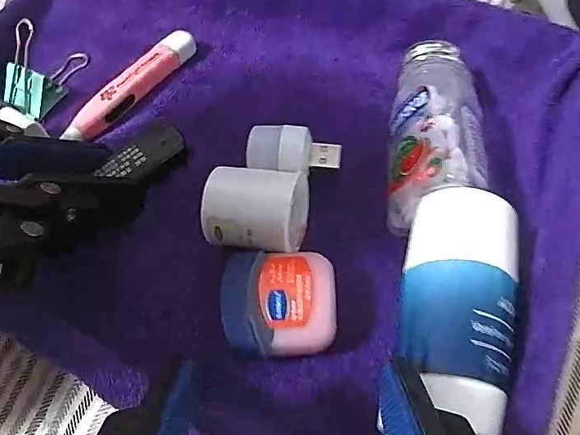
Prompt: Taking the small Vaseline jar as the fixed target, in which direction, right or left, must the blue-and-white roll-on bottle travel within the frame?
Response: Left.

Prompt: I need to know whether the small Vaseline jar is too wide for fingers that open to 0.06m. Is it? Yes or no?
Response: No.

